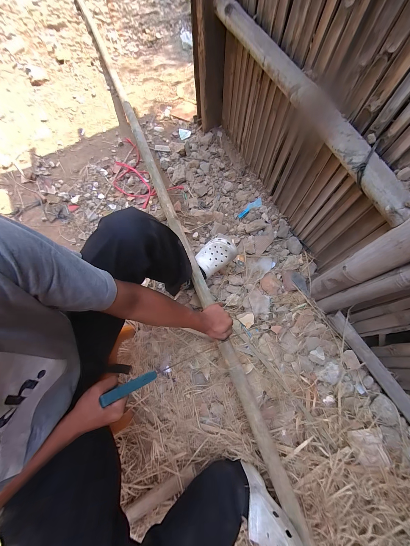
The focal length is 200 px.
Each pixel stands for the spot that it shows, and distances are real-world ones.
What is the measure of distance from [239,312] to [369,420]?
19.09 inches

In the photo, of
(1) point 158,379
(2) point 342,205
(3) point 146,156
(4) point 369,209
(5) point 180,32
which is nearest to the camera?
(4) point 369,209

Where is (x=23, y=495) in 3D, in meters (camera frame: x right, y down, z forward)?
(-0.311, 0.380, 0.342)

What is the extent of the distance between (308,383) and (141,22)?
6.708ft

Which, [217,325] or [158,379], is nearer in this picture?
[217,325]

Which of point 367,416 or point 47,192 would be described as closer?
point 367,416

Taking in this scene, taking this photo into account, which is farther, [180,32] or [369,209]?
[180,32]

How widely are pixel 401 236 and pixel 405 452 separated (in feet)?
2.014

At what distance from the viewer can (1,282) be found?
0.196 m

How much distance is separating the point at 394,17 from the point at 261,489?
103.4cm

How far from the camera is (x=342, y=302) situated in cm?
63.3

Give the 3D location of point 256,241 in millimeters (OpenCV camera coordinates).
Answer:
(211, -130, 811)

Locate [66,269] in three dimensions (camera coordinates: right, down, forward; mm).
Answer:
(-185, -5, 268)

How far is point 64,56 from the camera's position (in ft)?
3.767

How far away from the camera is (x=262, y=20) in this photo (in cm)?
56.4

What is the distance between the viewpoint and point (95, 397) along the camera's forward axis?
1.186ft

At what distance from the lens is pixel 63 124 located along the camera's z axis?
3.376 ft

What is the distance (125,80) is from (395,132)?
1.316 m

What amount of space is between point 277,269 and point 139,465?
79.2 centimetres

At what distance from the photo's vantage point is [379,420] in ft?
1.973

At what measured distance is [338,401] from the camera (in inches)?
24.53

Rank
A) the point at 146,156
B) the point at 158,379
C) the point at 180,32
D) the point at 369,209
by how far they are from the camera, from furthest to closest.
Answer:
the point at 180,32 → the point at 146,156 → the point at 158,379 → the point at 369,209

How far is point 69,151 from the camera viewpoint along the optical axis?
0.996 m
